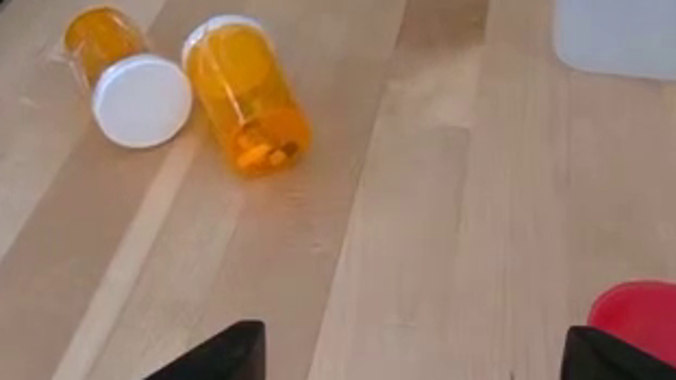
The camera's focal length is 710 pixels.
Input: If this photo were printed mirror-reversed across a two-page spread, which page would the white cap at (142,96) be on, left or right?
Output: Right
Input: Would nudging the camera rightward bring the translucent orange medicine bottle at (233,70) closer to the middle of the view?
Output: No
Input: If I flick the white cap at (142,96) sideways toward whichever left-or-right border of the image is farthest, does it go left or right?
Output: Right
